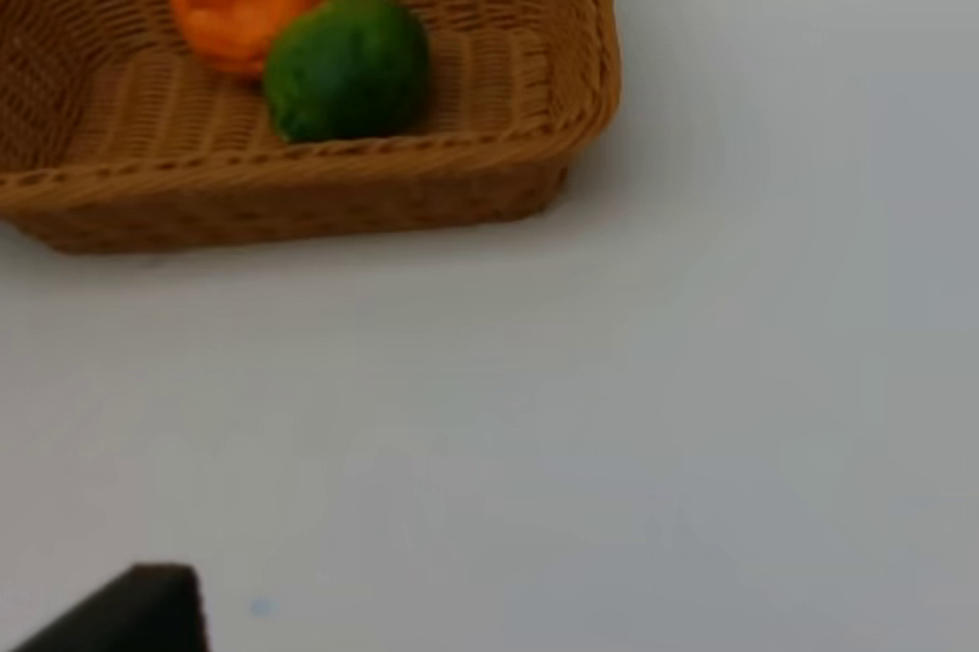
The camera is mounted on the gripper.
Is the tan basket at 291,197 left or right of the gripper, and by how much, in centimeters? Answer: 14.3 to the left
What is the depth gap between the gripper fingertips and the tan basket at 291,197, along the approach direction only, in centimeters? Leave out the unit. Answer: 38.5
